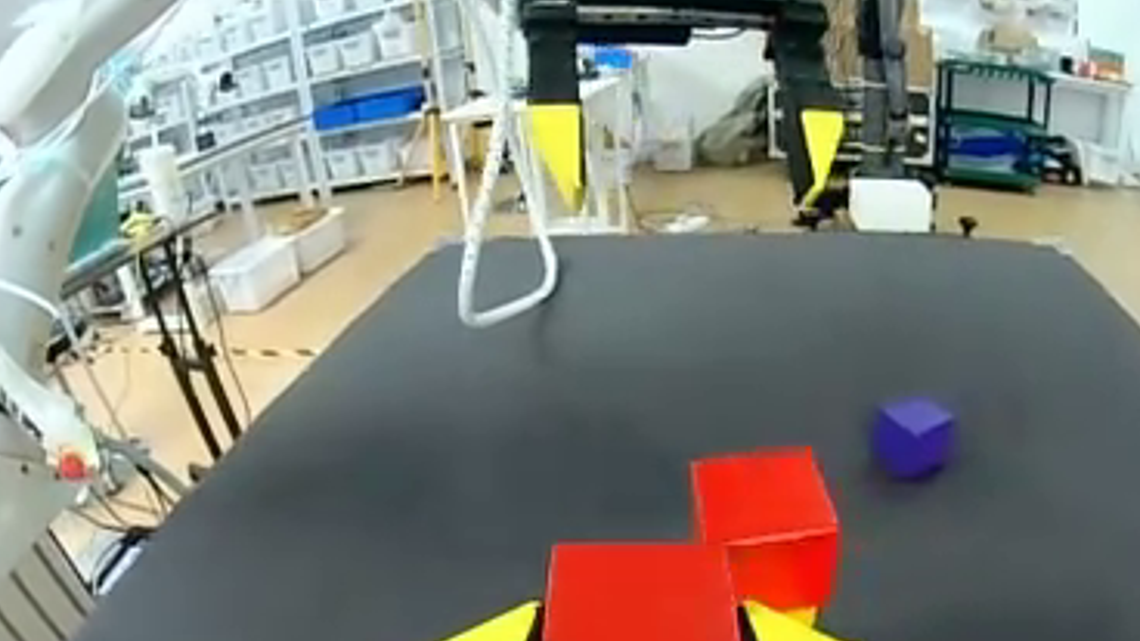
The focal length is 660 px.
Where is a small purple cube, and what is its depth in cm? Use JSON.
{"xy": [915, 435], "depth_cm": 31.1}
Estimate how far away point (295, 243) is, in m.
2.796
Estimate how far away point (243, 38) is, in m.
3.824
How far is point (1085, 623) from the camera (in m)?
0.226
